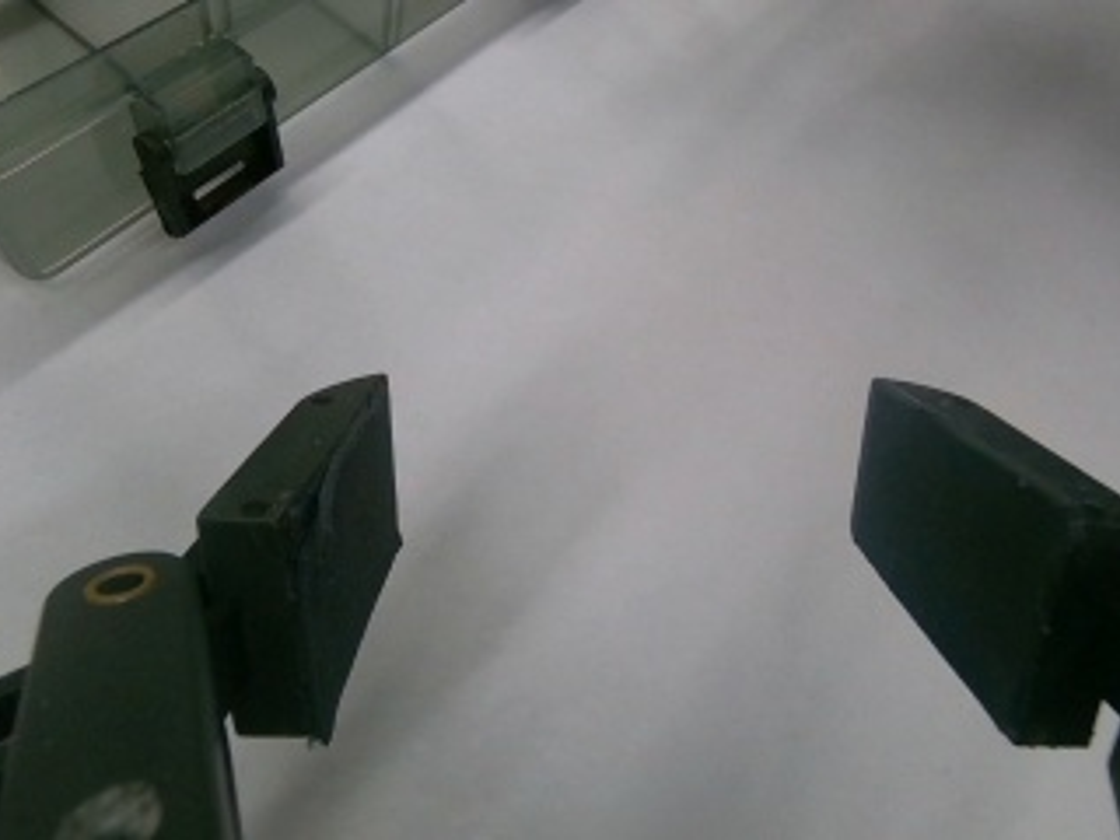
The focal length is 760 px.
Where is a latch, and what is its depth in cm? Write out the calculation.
Pixel: (208, 141)
Edge pixels: (142, 172), (272, 82)
Size in pixels = √((272 - 142)² + (172 - 82)²) = 158 px
Real size ≈ 2.8 cm
Distance from the camera = focal length · real size / size in pixels = 760 · 2.8 / 158 = 13.5 cm
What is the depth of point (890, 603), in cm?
15.7
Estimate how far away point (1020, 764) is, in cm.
15.0
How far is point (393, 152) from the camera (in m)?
0.17
